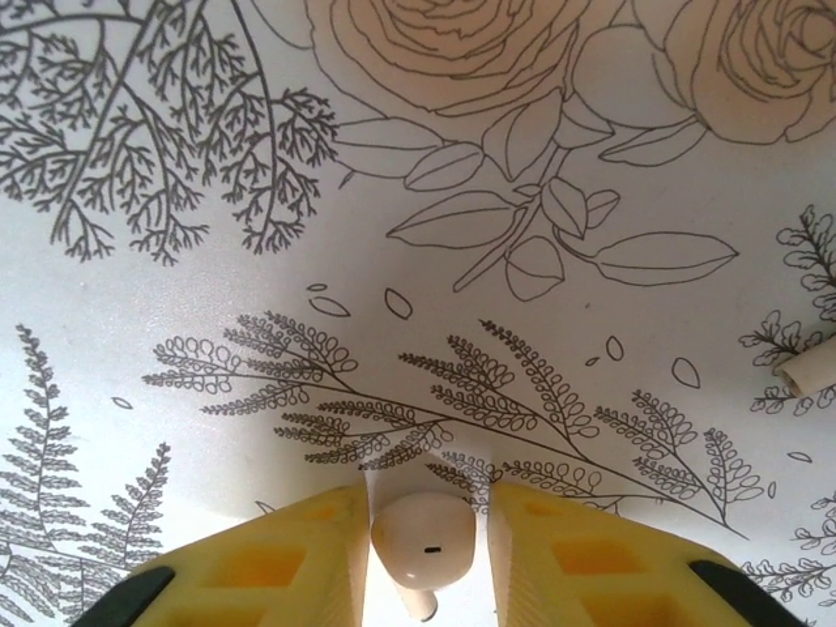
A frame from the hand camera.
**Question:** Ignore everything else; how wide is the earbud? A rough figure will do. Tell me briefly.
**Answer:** Somewhere near 2 centimeters.

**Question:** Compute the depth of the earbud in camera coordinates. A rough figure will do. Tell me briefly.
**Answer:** Roughly 9 centimeters from the viewpoint.

